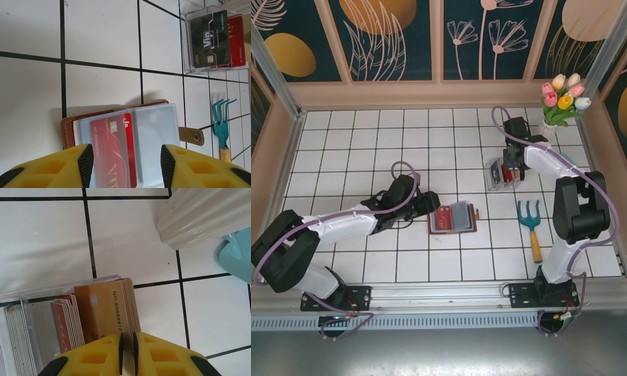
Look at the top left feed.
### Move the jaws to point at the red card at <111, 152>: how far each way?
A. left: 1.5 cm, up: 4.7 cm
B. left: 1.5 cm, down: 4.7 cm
B

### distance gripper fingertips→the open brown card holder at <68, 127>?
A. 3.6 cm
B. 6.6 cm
B

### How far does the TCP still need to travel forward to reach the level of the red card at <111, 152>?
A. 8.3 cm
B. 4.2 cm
B

